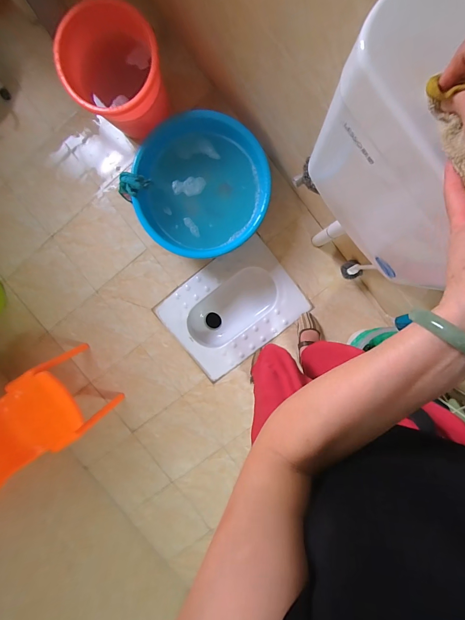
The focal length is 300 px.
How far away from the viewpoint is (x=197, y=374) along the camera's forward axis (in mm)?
1339

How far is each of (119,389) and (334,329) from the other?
0.954 meters

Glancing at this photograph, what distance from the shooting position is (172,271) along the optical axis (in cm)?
129.0

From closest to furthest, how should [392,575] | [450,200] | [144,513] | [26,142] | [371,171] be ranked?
[450,200], [392,575], [371,171], [26,142], [144,513]

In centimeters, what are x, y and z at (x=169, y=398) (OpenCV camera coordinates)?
(-28.2, 39.7, 136.1)

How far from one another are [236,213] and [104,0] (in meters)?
0.712

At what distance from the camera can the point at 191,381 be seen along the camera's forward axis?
1340 mm

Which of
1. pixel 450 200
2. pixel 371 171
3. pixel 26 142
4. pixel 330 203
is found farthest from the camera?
pixel 26 142

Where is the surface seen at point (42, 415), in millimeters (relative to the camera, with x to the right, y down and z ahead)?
(-680, 376, 1081)

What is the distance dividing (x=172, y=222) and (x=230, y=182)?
0.276 metres

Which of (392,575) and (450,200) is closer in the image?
(450,200)

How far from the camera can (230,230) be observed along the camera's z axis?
1166 mm

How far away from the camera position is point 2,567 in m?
0.942

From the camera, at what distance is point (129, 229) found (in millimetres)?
1299

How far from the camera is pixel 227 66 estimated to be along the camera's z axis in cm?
96.3

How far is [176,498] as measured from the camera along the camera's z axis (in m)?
1.389

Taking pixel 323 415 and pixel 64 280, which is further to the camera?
pixel 64 280

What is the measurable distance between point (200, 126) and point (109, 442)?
1.322 m

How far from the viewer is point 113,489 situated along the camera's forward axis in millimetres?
1338

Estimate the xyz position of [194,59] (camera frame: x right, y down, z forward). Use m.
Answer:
(-0.146, -0.967, 1.169)

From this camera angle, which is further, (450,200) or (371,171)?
(371,171)

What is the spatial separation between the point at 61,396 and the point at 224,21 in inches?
49.58

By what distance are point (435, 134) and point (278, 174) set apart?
96.8cm
